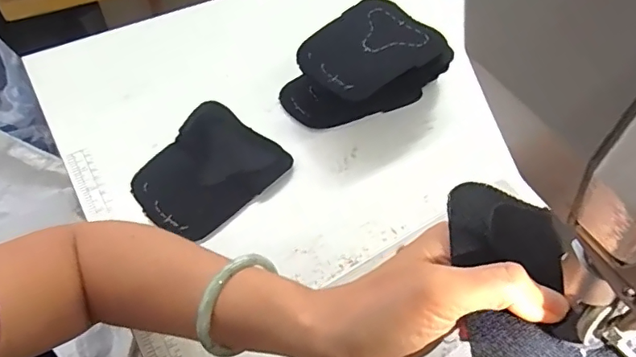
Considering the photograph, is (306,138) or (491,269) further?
(306,138)

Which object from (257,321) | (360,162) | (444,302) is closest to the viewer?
(444,302)

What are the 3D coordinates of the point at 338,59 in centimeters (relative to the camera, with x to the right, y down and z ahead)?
(2.0, -11.4, 47.3)

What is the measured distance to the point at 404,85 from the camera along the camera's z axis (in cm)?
49.3

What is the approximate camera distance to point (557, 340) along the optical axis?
0.203m

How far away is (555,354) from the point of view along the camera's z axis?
20.0 cm

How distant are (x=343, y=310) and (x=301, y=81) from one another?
1.153ft

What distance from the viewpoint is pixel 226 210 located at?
0.442 meters

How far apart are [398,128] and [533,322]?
0.332 meters

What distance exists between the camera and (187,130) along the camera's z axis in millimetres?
484

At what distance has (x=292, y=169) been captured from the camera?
0.471 m

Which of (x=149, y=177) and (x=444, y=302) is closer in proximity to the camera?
(x=444, y=302)

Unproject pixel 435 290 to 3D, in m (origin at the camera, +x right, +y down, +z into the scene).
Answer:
(0.049, 0.046, 0.203)

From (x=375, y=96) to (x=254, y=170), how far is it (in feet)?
0.448

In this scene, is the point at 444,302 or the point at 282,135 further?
the point at 282,135

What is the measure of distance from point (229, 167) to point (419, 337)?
11.48 inches

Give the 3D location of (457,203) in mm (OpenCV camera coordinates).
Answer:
(67, 12, 236)

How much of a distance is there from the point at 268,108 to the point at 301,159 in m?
0.077

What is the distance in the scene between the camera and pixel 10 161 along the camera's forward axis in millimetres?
635

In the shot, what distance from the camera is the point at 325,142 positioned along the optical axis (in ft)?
1.630

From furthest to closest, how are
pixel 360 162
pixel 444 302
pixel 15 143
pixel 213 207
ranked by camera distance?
pixel 15 143 → pixel 360 162 → pixel 213 207 → pixel 444 302

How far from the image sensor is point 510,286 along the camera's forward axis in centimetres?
20.0

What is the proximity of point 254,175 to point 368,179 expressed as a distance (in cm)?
11.0
